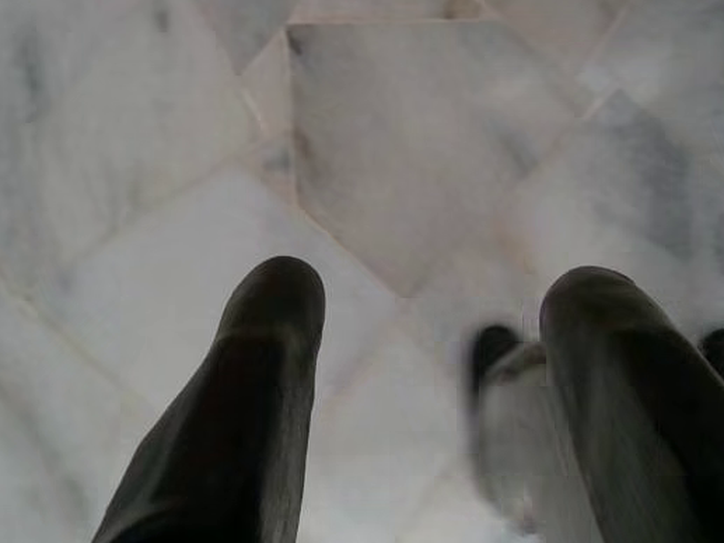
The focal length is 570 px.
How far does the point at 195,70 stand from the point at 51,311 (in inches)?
13.04

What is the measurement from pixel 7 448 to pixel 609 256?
736 mm

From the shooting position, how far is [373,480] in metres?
0.646

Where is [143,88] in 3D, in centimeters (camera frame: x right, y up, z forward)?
(-25.6, 21.5, 68.5)

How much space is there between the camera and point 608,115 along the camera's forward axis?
0.626m

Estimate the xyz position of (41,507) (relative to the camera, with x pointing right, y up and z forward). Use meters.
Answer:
(-0.377, -0.278, 0.692)

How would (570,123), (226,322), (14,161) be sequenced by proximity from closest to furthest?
(226,322) → (570,123) → (14,161)

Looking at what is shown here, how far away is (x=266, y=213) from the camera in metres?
0.665

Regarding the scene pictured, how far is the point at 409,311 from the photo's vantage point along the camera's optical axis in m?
0.645

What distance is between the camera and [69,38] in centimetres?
69.8

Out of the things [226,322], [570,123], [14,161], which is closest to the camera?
[226,322]

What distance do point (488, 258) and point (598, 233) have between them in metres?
0.127

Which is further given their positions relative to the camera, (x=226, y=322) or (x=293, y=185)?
(x=293, y=185)

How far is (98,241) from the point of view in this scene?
2.261 feet

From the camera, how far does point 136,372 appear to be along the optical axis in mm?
681

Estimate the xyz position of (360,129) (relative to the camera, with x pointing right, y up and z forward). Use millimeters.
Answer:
(-1, 163, 654)

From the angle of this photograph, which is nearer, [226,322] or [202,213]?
[226,322]

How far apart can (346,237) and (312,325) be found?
562 millimetres

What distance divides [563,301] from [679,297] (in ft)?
2.014

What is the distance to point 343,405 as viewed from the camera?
0.651 meters

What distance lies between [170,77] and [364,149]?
245 millimetres

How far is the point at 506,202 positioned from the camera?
636 millimetres
